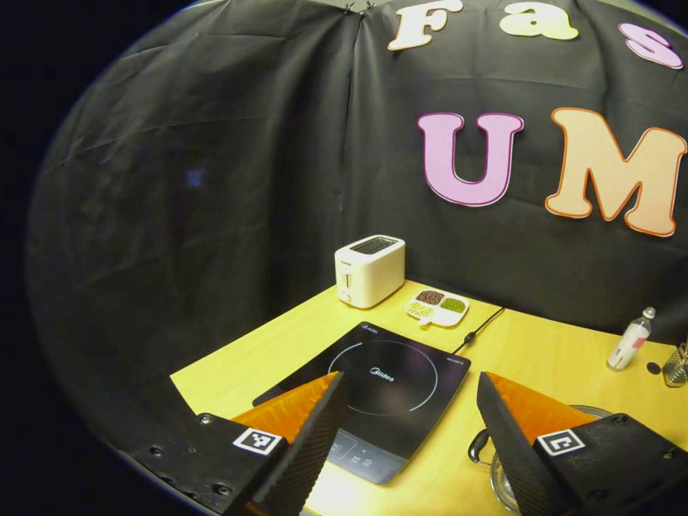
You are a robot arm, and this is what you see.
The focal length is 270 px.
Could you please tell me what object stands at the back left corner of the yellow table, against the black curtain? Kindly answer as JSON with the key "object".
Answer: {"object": "white toaster"}
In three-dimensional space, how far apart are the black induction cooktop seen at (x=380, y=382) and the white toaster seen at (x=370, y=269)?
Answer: Roughly 0.321m in a straight line.
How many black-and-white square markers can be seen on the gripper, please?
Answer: Two markers
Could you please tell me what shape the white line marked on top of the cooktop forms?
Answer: A circle
